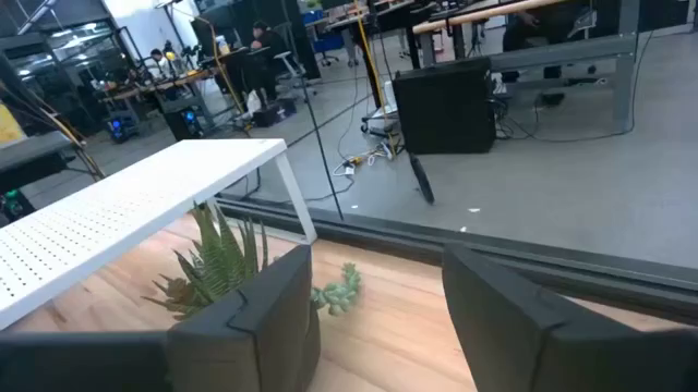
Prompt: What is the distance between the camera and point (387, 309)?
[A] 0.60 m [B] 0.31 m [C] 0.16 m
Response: B

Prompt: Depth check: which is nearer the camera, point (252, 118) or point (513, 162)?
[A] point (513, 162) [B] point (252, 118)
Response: A

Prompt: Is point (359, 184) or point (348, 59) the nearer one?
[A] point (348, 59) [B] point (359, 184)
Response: B

